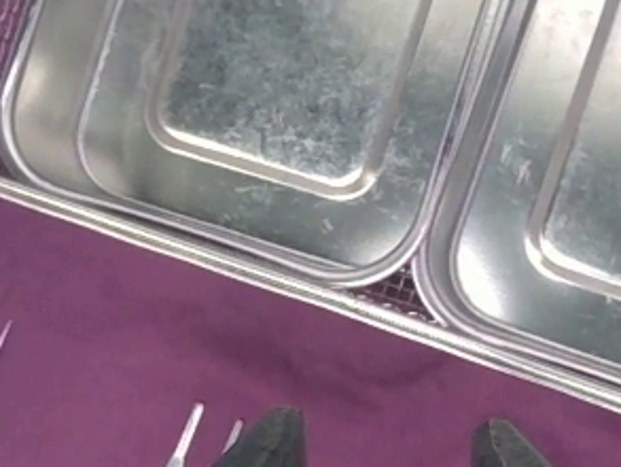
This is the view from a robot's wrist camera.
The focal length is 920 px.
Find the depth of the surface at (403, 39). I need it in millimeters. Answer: approx. 350 mm
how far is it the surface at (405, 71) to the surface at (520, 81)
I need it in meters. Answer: approx. 0.043 m
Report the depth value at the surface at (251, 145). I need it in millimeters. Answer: approx. 359 mm
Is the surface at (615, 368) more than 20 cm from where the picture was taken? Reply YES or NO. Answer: YES
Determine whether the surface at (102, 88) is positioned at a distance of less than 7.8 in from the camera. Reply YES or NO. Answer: NO
